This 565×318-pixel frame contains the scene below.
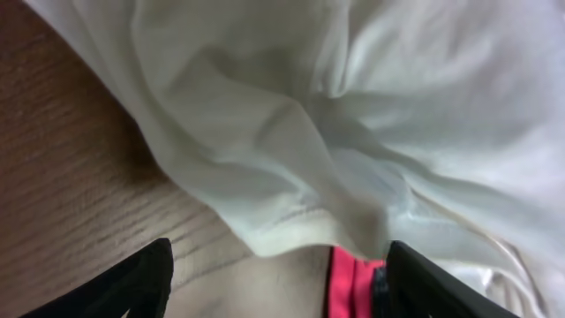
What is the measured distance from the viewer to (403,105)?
0.445 ft

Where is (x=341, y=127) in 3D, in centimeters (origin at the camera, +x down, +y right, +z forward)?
(-1.4, 2.9, 13.6)

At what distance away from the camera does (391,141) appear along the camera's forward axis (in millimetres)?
139

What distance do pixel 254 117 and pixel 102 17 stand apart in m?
0.07

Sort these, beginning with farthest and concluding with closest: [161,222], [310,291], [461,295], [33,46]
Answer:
[310,291] → [161,222] → [33,46] → [461,295]

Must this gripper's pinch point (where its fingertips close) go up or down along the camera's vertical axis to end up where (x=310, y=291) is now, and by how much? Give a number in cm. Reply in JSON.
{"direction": "down", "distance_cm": 4.1}

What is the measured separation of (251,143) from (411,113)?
0.08 meters

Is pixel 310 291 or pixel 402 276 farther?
pixel 310 291

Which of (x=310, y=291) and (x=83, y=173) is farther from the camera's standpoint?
(x=310, y=291)

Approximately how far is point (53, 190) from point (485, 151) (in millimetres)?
199

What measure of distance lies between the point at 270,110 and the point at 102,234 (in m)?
0.09

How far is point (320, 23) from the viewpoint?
120 millimetres

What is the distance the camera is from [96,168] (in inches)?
4.70

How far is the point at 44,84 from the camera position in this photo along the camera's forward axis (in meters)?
0.11

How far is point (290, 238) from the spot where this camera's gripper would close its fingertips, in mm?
43

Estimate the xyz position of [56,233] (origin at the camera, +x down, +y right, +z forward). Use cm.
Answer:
(3.2, -9.5, 12.1)

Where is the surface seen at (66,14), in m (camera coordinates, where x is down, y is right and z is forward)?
(-0.052, -0.078, 0.104)

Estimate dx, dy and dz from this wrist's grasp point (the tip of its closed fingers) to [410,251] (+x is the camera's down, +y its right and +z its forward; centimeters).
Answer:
(-0.7, 3.9, -1.1)

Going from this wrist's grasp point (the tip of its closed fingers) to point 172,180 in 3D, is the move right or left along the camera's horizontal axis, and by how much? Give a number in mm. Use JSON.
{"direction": "left", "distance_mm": 48}

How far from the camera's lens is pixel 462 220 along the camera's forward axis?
0.529 ft

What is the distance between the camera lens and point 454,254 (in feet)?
0.54

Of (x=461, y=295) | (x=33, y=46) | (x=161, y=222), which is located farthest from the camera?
(x=161, y=222)

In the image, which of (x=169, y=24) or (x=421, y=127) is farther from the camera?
(x=421, y=127)

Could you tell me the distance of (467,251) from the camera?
6.51 inches

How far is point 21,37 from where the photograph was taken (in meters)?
0.10

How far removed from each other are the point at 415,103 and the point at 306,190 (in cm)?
6.7

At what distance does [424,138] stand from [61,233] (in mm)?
170
